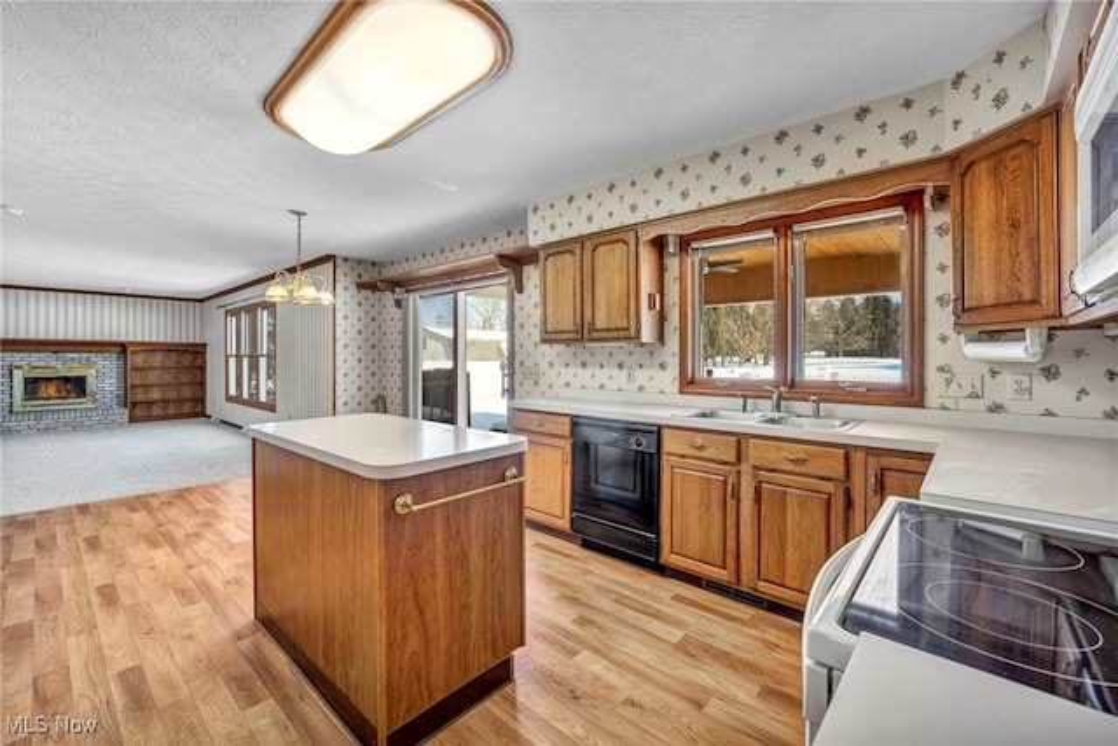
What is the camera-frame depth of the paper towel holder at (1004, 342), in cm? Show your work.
Edges: (961, 348), (1046, 344)
Physical size parallel to the image plane ≈ 35.2 cm
Size in pixels = √((1046 − 961)² + (348 − 344)²) = 85 px
Focal length ≈ 500 px
Distance from the camera = focal length × physical size ÷ size in pixels = 500 × 35.2 ÷ 85 = 207.1 cm
